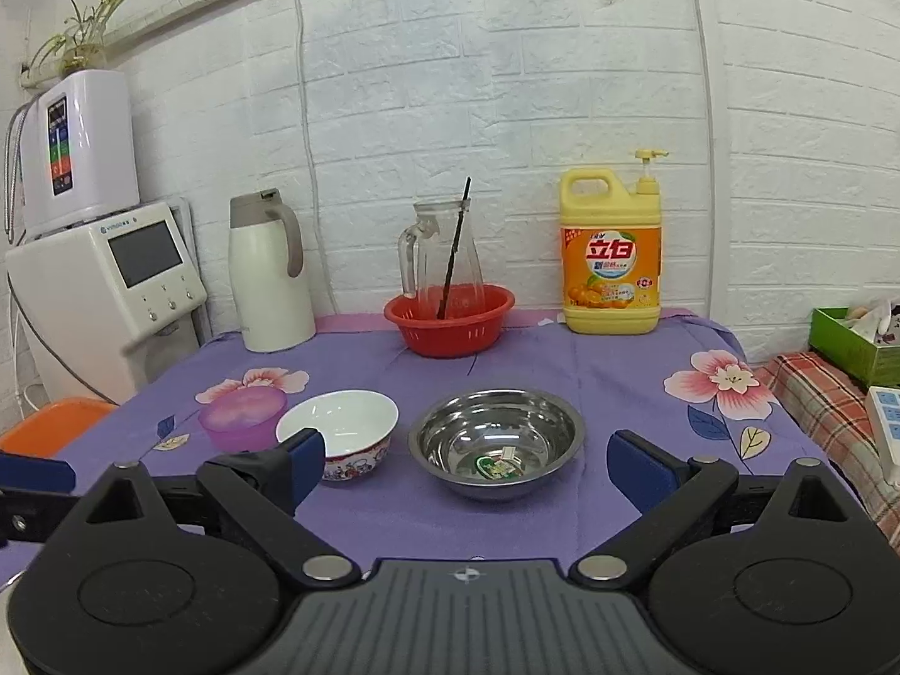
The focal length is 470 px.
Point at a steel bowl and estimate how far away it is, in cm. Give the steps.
Pixel: (498, 442)
Edges: (408, 444), (582, 444)
Apparent span = 582 - 408 = 174 px
Physical span: about 14.0 cm
Depth = focal length * physical span / apparent span = 470 * 14.0 / 174 = 37.8 cm
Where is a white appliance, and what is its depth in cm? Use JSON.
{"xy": [111, 291], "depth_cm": 61.4}
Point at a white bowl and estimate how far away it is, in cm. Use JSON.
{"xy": [344, 433], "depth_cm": 44.4}
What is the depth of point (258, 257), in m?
0.68
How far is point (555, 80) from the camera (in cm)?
65.2
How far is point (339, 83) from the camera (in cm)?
69.5
